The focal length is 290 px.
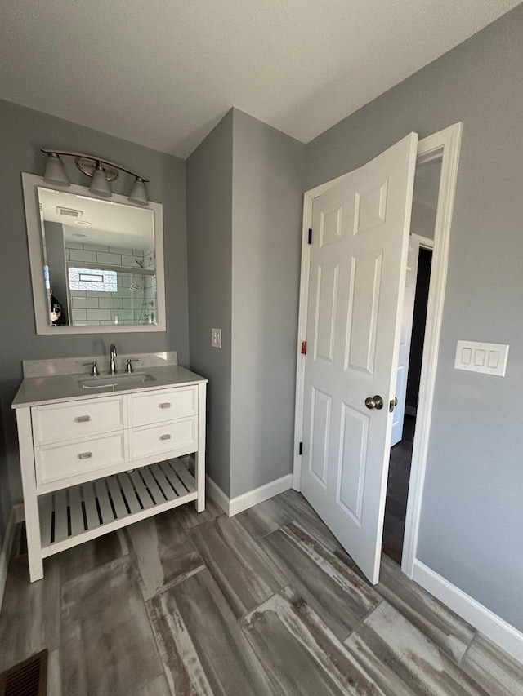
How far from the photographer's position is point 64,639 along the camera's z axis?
1.13 meters

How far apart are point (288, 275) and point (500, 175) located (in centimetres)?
109

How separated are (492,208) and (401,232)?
32cm

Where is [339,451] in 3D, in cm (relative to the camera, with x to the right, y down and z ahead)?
(45, 59, 163)

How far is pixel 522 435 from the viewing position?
3.49 feet

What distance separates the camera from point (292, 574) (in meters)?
1.44

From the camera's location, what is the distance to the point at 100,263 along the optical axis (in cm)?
181

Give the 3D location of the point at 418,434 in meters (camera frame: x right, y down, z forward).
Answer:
(0.74, 0.41, 1.35)

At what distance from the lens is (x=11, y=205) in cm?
156

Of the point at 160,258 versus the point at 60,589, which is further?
the point at 160,258

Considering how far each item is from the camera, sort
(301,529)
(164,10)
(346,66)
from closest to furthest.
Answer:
(164,10) < (346,66) < (301,529)

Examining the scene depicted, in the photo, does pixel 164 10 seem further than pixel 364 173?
No

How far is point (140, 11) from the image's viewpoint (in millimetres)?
1044

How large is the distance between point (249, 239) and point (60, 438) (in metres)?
1.41

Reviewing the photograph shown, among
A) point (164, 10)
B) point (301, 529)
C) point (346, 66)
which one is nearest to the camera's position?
point (164, 10)

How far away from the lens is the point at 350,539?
1533mm

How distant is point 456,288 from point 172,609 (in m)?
1.85

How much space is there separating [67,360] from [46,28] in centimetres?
152

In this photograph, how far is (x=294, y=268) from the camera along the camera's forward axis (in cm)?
190

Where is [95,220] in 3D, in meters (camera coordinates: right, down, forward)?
(-1.04, -0.80, 1.79)

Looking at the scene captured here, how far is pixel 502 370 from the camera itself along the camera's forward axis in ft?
3.60

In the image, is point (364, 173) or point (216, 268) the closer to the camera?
point (364, 173)

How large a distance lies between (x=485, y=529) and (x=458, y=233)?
1.23 meters
